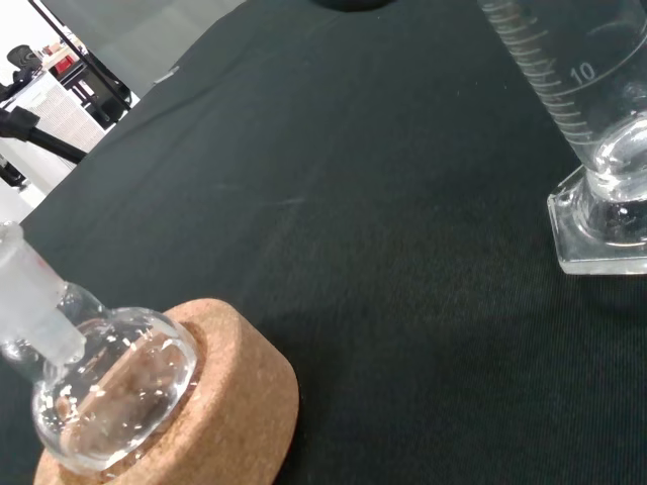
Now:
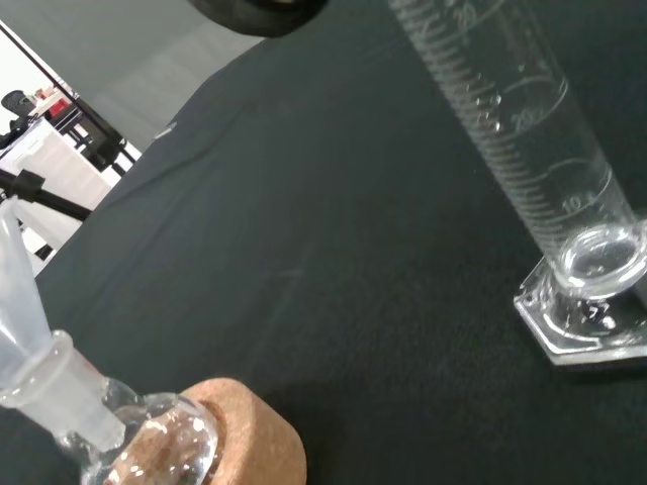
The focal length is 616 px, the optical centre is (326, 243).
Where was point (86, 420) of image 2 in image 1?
[38, 327]
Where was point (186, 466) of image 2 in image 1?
[159, 391]
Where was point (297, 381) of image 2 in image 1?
[292, 310]
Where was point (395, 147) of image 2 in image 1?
[413, 70]
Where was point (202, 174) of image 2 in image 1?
[202, 111]
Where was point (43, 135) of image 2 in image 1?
[47, 88]
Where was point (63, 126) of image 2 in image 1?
[67, 81]
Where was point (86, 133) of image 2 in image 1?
[92, 92]
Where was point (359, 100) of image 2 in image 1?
[374, 29]
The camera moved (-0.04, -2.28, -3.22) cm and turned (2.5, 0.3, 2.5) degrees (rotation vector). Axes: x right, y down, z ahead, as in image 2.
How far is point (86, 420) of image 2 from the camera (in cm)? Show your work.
Match in image 1: (38, 327)
Lens distortion: small
Corrected for the turn = (38, 327) rotated by (-2.5, -0.3, -2.5) degrees = (36, 368)
Parallax in y = 368 - 420 = -52 px
Pixels from centre = 368 - 243 = 125 px
Depth = (focal length * move down - pixels from centre * move ahead) / parallax = (616 * (-2.28) - 125 * (-3.22)) / (-52) = (-1404.48 - (-402.5)) / (-52) = -1001.98 / (-52) = 19.3 cm
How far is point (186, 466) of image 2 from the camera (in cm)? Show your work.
Match in image 1: (159, 391)
Lens distortion: small
Corrected for the turn = (159, 391) rotated by (-2.5, -0.3, -2.5) degrees = (161, 427)
Parallax in y = 427 - 466 = -39 px
Pixels from centre = 427 - 243 = 184 px
Depth = (focal length * move down - pixels from centre * move ahead) / parallax = (616 * (-2.28) - 184 * (-3.22)) / (-39) = (-1404.48 - (-592.48)) / (-39) = -812 / (-39) = 20.8 cm
